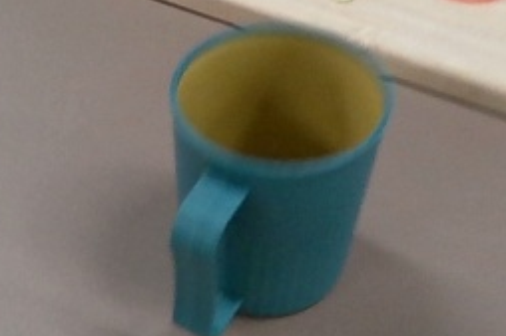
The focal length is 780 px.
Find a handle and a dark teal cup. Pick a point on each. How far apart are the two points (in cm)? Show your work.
Handle: pixel (204, 309), depth ~ 31.0 cm
Dark teal cup: pixel (279, 106), depth ~ 33.9 cm
Gap in the image plane ~ 9.2 cm
Depth gap = 33.9 - 31.0 = 2.9 cm
Distance = sqrt(gap in the image plane**2 + depth gap**2) = sqrt(9.2**2 + 2.9**2) = 9.6 cm
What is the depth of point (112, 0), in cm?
49.0
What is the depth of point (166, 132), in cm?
41.3
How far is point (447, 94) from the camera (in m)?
0.431
